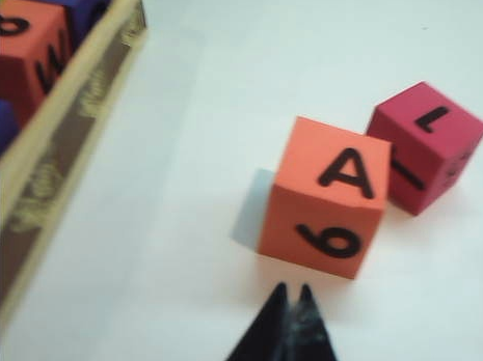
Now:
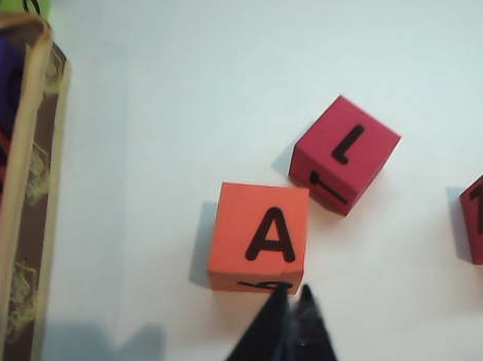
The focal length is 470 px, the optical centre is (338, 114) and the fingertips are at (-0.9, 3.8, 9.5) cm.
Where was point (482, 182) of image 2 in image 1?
out of view
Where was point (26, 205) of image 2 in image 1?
[73, 109]
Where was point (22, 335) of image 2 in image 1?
[26, 233]
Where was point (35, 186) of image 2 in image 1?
[88, 101]
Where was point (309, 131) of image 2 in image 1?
[390, 99]
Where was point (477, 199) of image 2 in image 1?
out of view
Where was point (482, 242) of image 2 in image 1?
out of view
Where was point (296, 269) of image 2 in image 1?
[375, 207]
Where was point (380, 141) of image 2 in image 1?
[466, 124]
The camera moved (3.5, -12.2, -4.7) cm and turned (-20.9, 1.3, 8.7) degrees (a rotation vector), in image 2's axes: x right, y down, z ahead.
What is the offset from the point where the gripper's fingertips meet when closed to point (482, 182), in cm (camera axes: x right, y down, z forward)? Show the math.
In image 1: out of view, so can't triangulate
Estimated depth ≈ 31.8 cm
Right of the camera = (x - centre x) × depth / focal length = (482 - 338) × 31.8 / 470 = 9.7 cm
Down from the camera = (y - centre y) × depth / focal length = (182 - 114) × 31.8 / 470 = 4.6 cm
From the fingertips = (right, down, depth) - fingertips = (9.7, 4.6, 31.8) - (-0.9, 3.8, 9.5) = (10.6, 0.8, 22.3) cm
Between the fingers? no
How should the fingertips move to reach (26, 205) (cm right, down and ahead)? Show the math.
In image 1: (73, 109)
Lens distortion: small
Corrected for the turn = (73, 109) rotated by (20.9, -1.3, -8.7) degrees = (32, -26)
Parallax in y = -26 - 205 = -231 px
Pixels from centre = -26 - 114 = -140 px
Depth = (focal length × move down - pixels from centre × move ahead) / parallax = (470 × (-12.2) - (-140) × (-4.7)) / (-231) = (-5734 - 658) / (-231) = -6392 / (-231) = 27.7 cm
Right of the camera ≈ -18.2 cm
Down from the camera ≈ 5.4 cm
From the fingertips = (right, down, depth) - fingertips = (-18.2, 5.4, 27.7) - (-0.9, 3.8, 9.5) = (-17.3, 1.6, 18.2) cm
Between the fingers? no
